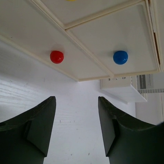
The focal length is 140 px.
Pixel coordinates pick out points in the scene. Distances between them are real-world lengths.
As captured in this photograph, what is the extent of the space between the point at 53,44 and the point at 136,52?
10.4 cm

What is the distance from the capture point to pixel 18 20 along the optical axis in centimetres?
13.1

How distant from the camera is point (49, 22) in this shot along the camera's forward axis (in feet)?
0.430

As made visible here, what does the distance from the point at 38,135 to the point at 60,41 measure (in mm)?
109

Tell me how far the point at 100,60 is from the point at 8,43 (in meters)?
0.127

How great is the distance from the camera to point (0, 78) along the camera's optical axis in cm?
15.8

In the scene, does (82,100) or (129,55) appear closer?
(129,55)

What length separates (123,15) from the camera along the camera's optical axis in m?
0.116

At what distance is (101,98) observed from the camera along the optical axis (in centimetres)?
13.1

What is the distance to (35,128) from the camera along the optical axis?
0.085m

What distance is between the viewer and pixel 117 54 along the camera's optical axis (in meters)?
0.174

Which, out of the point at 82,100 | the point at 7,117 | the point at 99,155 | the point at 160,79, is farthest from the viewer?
the point at 160,79

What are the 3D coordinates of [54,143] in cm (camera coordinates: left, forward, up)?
(4.6, 22.1, -10.2)

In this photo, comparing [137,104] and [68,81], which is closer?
[68,81]

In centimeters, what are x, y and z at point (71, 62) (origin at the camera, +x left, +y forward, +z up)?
(1.7, 21.3, 3.1)

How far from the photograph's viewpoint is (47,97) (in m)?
0.220

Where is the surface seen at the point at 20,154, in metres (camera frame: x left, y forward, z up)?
(0.031, 0.067, -0.037)

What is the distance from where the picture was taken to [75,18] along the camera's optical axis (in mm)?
123

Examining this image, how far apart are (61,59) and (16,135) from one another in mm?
138

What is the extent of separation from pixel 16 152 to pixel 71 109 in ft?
0.686

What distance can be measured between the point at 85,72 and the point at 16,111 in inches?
5.23

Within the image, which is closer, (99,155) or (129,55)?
(129,55)

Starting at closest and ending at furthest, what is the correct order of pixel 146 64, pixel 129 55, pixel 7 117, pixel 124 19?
pixel 124 19 → pixel 7 117 → pixel 129 55 → pixel 146 64
